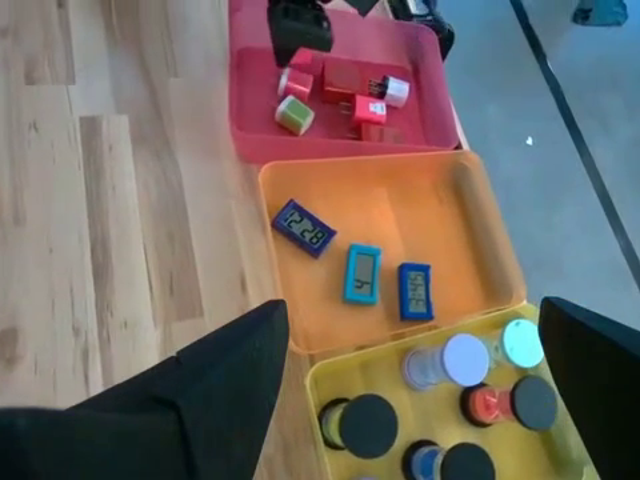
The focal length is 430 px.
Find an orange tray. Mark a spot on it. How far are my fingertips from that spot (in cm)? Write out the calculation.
Where the fingertips would meet: pixel (422, 313), depth ~ 10.9 cm
Orange tray: pixel (407, 204), depth ~ 52.6 cm
Ahead = object depth - fingertip depth = 52.6 - 10.9 = 41.7 cm
Right of the fingertips ~ 2.2 cm
Down from the fingertips ~ -6.2 cm
Straight-line distance = sqrt(ahead**2 + right**2 + down**2) = sqrt(41.7**2 + 2.2**2 + (-6.2)**2) = 42.2 cm
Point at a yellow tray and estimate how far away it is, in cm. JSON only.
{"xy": [535, 455], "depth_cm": 46.2}
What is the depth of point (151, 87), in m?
0.47
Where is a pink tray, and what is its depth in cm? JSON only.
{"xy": [392, 47], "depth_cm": 57.4}
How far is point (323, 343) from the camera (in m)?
0.44
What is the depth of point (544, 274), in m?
1.64
